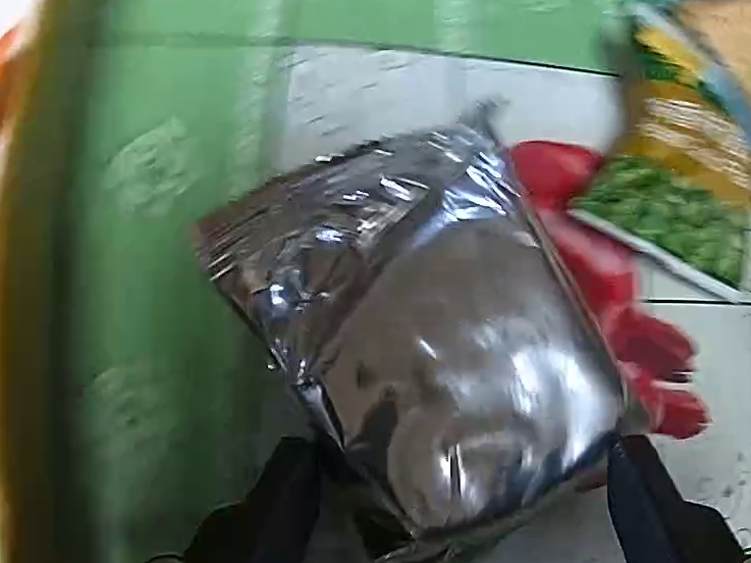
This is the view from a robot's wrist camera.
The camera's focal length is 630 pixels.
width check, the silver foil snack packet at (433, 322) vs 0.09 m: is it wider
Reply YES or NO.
NO.
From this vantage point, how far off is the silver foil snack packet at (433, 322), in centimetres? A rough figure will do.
I'd say 11 cm.
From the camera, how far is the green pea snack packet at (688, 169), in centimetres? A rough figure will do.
Close to 16 cm.
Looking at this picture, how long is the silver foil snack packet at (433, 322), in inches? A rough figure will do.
About 3 in, I think.
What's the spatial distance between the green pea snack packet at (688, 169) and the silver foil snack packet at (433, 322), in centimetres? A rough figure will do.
About 9 cm.
